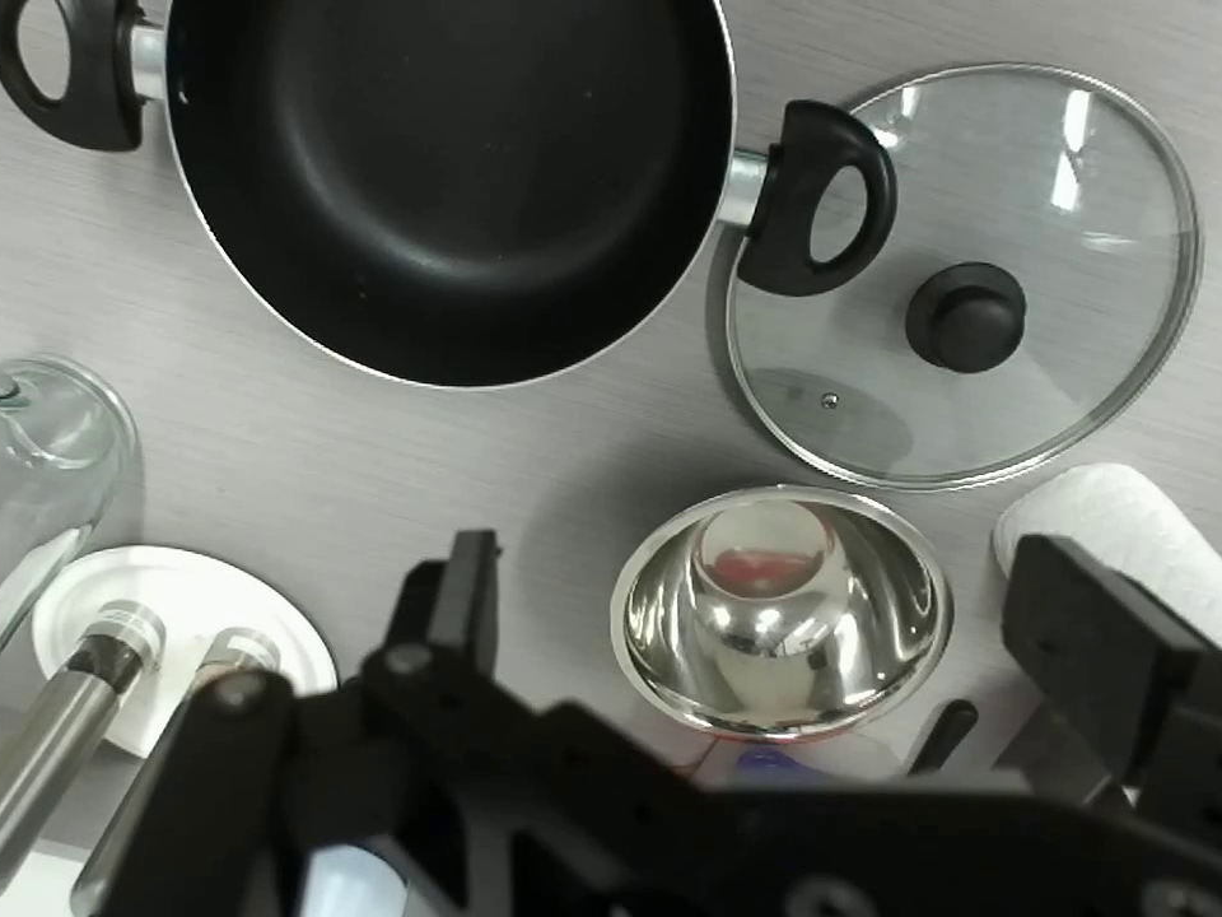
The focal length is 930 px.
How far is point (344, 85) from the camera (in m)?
0.48
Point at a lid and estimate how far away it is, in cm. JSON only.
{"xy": [1094, 345], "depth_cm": 52.6}
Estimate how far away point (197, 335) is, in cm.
56.7
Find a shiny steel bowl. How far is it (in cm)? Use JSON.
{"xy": [777, 638], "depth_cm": 61.6}
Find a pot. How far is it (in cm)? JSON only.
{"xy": [443, 191], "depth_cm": 51.1}
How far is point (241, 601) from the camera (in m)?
0.66
